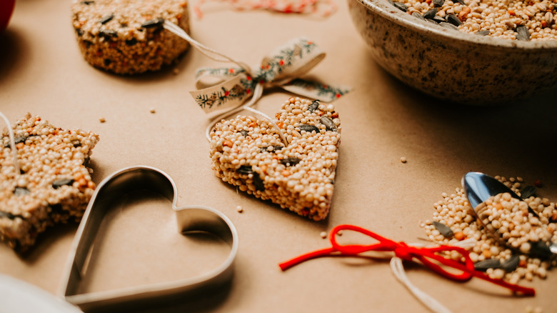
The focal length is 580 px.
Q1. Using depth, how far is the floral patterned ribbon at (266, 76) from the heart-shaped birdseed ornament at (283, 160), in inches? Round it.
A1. 3 in

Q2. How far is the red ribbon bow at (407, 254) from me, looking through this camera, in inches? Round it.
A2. 9 in

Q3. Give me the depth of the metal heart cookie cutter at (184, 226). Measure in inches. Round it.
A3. 9 in

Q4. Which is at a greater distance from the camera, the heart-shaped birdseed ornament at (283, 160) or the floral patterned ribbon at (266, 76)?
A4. The floral patterned ribbon

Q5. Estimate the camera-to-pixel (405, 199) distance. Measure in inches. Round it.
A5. 10 in

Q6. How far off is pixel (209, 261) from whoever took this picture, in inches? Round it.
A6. 9 in

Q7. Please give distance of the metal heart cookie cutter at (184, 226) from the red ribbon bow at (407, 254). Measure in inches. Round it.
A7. 4 in

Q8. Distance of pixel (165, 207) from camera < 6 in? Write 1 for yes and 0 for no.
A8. 0

